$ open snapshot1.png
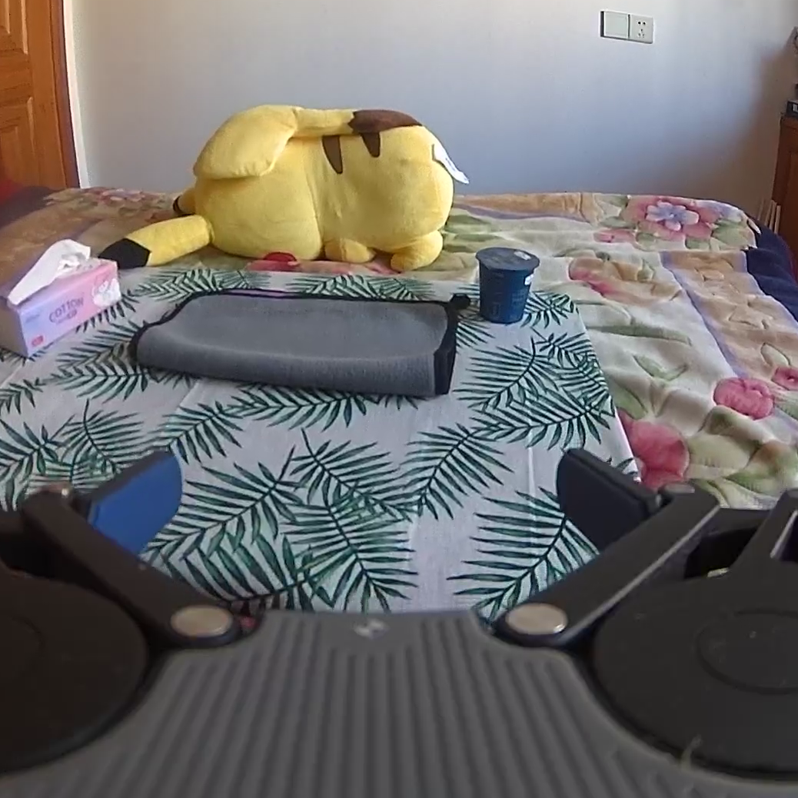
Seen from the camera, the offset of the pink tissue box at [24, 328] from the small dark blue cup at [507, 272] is 49.2 cm left, 5.6 cm down and 6.5 cm back.
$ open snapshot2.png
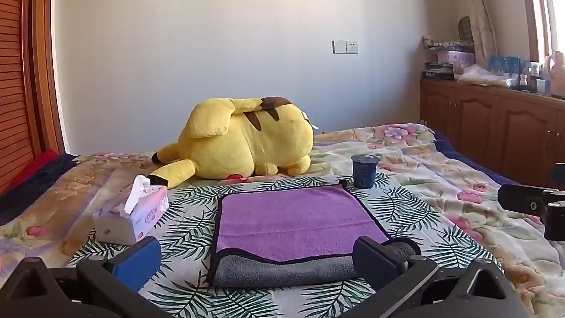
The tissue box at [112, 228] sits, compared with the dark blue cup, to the left in the photo.
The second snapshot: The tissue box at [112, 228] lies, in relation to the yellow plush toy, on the left side of it in the image.
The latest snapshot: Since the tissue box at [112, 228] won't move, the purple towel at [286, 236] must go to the left in the image to meet it.
